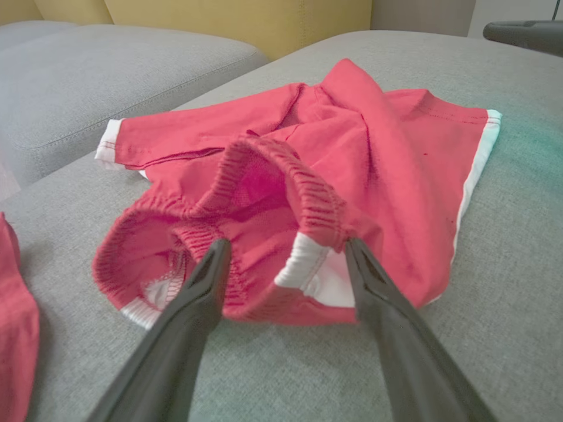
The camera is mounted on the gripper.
The spot at pixel 356,122 closer than 30 cm to the lens? Return a boolean. Answer: True
Estimate how far from the lens the bunched elastic waistband at pixel 315,193 is. Answer: About 10.6 cm.
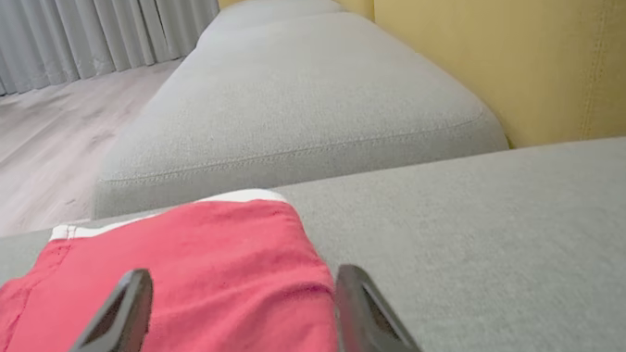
The spot at pixel 139,2 closer than 800 cm to the lens? Return a boolean. Answer: True
Estimate how far from the lens the spot at pixel 3,107 is. Answer: About 295.2 cm.
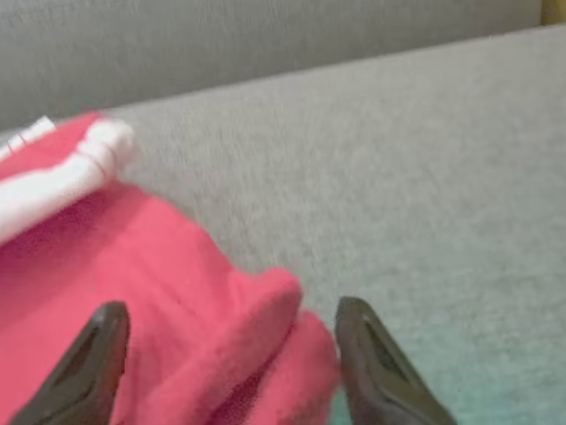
The spot at pixel 77,390 closer than 3 cm to the lens? Return a boolean. Answer: False
Estimate how far from the lens the spot at pixel 488,330 is. Answer: About 11.8 cm.
